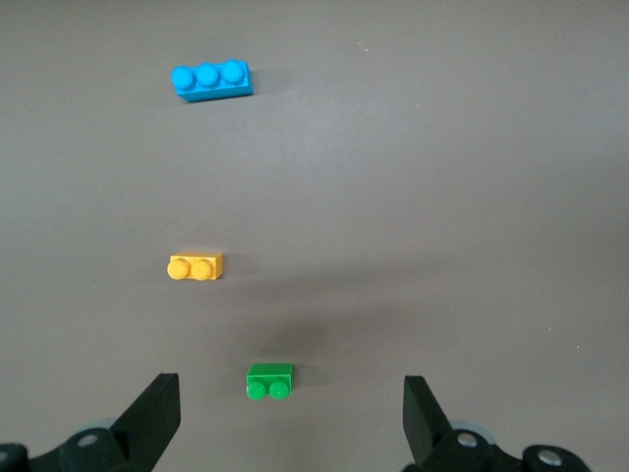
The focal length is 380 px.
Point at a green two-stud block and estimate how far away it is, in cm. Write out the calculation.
Position in the image: (267, 379)
Edge pixels: (247, 382), (292, 382)
Span in pixels = 292 - 247 = 45 px
Actual span ≈ 6.3 cm
Depth = focal length * actual span / span in pixels = 380 * 6.3 / 45 = 53.2 cm
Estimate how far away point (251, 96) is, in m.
0.519
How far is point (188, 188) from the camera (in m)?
0.537
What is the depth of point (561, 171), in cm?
53.4
